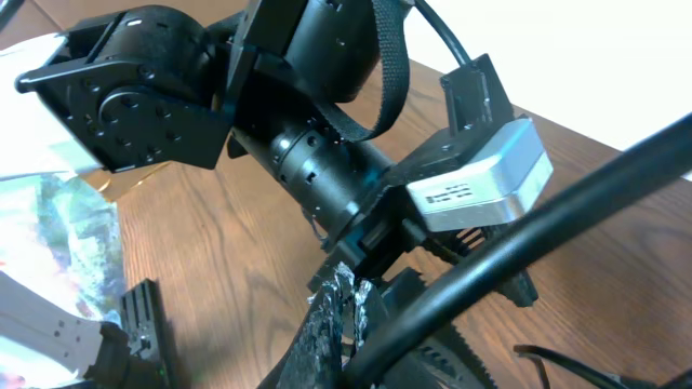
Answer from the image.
[request] What is the distance between the camera and the spot at pixel 490,102, in m? Leave out the unit.
[reply] 0.141
[request] At what distance from the camera does the spot at pixel 263,151 appear, in m? Leave out the unit.
[reply] 0.204
[request] How far would I have to move to get from the spot at pixel 354,85 to the spot at pixel 40,78 in a straight line, in m? Leave out the unit.
[reply] 0.139
